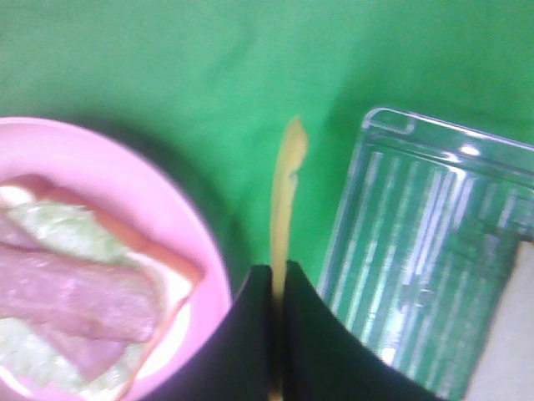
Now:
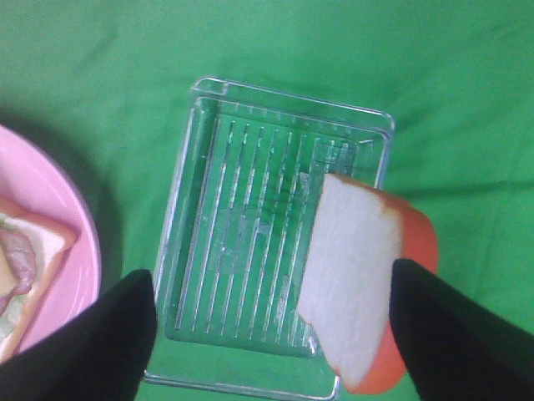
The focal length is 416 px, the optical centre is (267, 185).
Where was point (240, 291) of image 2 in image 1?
hidden
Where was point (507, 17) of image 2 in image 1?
out of view
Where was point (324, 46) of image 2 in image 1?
out of view
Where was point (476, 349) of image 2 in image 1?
on the gripper
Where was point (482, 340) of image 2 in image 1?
on the gripper
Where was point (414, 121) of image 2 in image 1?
out of view
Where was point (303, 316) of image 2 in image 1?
out of view
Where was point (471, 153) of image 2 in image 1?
out of view
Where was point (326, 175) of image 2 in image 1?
[524, 244]
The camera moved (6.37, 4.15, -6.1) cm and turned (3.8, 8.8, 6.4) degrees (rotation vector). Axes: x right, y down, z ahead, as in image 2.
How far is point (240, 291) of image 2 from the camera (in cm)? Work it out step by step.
Same point in image 1: hidden, so can't triangulate
Depth ≈ 31.8 cm
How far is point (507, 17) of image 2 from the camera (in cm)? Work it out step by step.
Same point in image 1: out of view, so can't triangulate
Depth ≈ 32.1 cm
